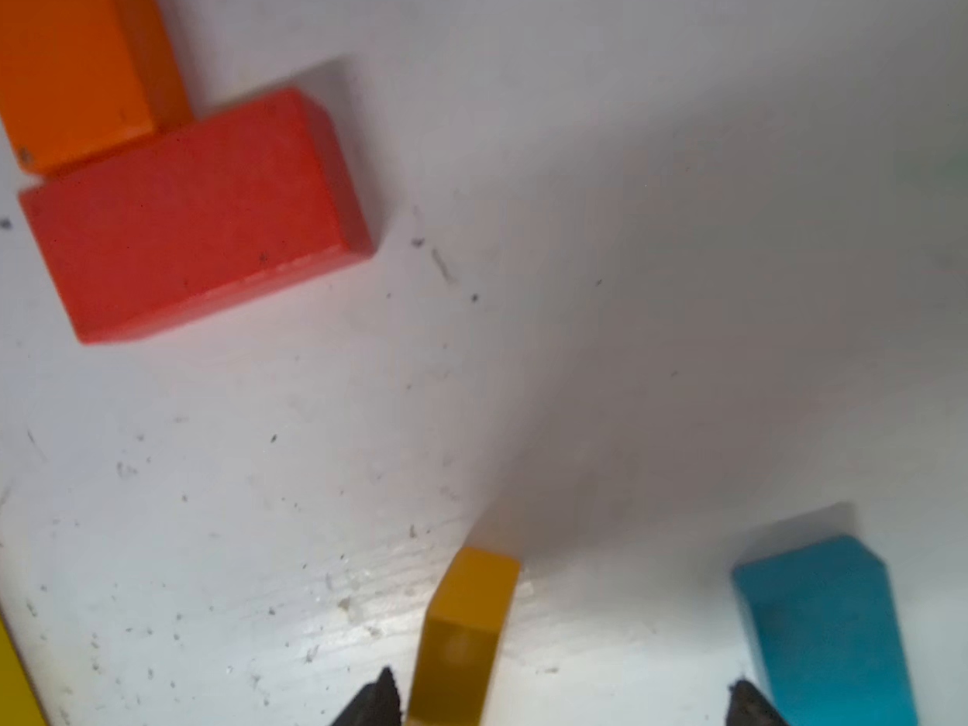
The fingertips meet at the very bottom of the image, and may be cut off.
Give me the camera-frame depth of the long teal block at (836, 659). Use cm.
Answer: 11.2 cm
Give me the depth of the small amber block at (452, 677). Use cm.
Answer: 9.8 cm
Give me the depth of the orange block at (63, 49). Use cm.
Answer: 9.7 cm
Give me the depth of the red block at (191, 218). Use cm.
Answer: 10.0 cm
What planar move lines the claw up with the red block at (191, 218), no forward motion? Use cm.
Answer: left: 6.9 cm and up: 7.5 cm
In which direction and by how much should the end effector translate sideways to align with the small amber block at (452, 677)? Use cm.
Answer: left: 1.8 cm
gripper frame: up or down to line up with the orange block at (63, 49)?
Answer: up
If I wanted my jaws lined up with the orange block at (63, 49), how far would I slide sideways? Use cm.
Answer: left: 9.1 cm
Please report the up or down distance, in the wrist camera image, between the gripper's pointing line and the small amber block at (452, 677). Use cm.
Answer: up: 0.3 cm
